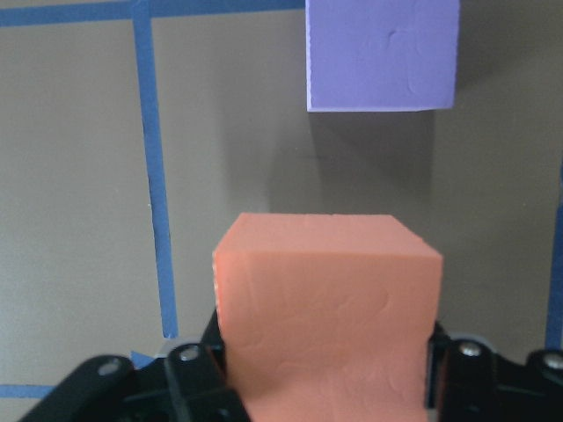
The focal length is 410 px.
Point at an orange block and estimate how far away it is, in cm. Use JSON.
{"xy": [327, 298], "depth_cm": 11.3}
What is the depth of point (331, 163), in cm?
23.8
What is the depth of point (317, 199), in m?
0.243
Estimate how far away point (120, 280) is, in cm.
26.0
